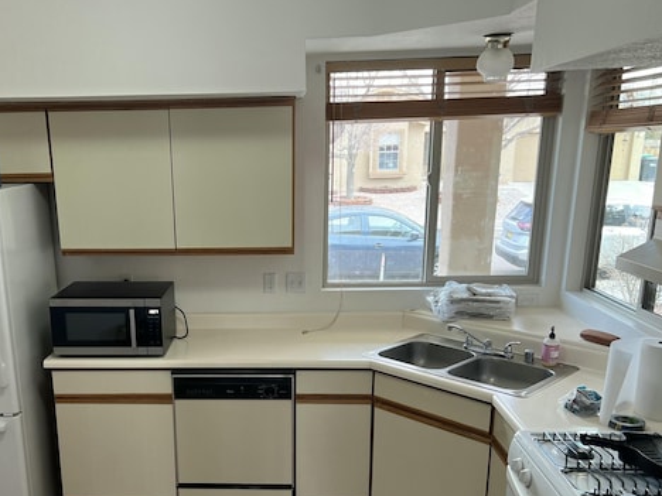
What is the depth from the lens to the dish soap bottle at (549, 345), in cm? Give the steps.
Opposite edges: (554, 325), (548, 366)
Actual size across the view ~ 17.6 cm
Size in the image = sqrt((554 - 548)**2 + (366 - 325)**2) = 41 px
Focal length ~ 640 px
Depth = focal length * actual size / size in the image = 640 * 17.6 / 41 = 274.7 cm
